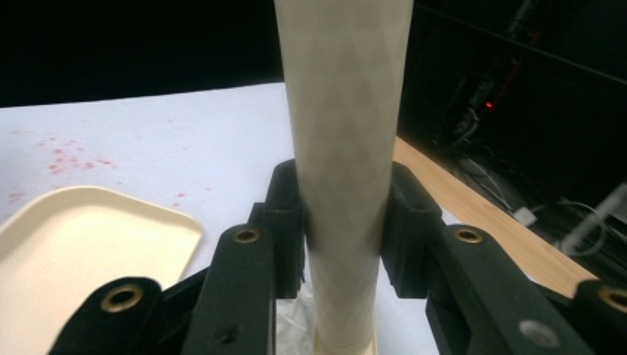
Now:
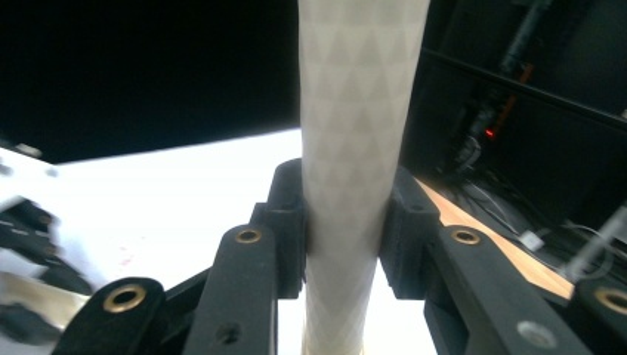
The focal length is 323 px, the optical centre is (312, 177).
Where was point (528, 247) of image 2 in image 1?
[521, 223]
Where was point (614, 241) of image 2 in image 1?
[609, 219]
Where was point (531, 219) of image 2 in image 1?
[526, 196]
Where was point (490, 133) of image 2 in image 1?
[489, 105]
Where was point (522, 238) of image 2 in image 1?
[516, 214]
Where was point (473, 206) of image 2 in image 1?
[468, 180]
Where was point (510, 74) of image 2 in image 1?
[517, 39]
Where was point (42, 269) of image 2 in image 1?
out of view
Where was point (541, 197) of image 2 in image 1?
[539, 173]
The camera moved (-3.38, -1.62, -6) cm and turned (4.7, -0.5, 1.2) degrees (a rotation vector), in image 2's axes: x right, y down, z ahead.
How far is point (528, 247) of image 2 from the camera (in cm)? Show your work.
Same point in image 1: (521, 223)
Lens distortion: small
Corrected for the turn = (521, 223) rotated by (-4.7, 0.5, -1.2) degrees = (529, 246)
Parallax in x = 529 - 528 = 1 px, too small to triangulate
Depth ~ 148.4 cm
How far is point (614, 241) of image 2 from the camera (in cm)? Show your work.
Same point in image 1: (609, 219)
Lens distortion: small
Corrected for the turn = (609, 219) rotated by (-4.7, 0.5, -1.2) degrees = (619, 240)
Parallax in x = 619 - 614 = 5 px, too small to triangulate
Depth ~ 126.4 cm
